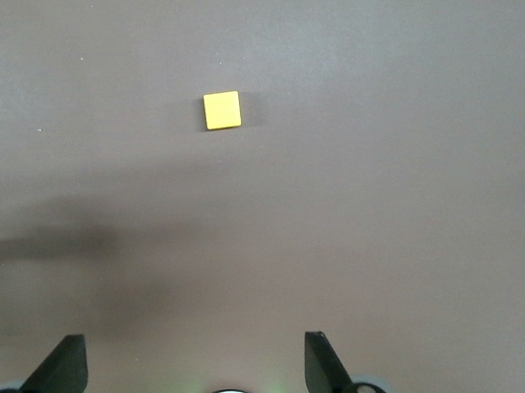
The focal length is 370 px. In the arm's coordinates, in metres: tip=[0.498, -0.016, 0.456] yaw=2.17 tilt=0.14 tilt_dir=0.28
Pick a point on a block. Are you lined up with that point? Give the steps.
Block: pixel (223, 113)
Going straight down, the gripper lands at: (223, 170)
Error right in the image ≈ 0.001 m
Error up in the image ≈ 0.092 m
Image right, in the arm's axes = (cos(yaw), sin(yaw)) = (cos(2.17), sin(2.17)) = (-0.564, 0.826)
Image up, in the arm's axes = (-sin(yaw), cos(yaw)) = (-0.826, -0.564)
Move = error right · image right + error up · image up = 0.001 · (-0.564, 0.826) + 0.092 · (-0.826, -0.564) = (-0.077, -0.051) m
Target = tip + move = (0.498, -0.016) + (-0.077, -0.051) = (0.421, -0.067) m
Length of the move = √((-0.077)² + (-0.051)²) = 0.092 m
Lined up (within 0.02 m)? 0.092 ≥ 0.02, so no
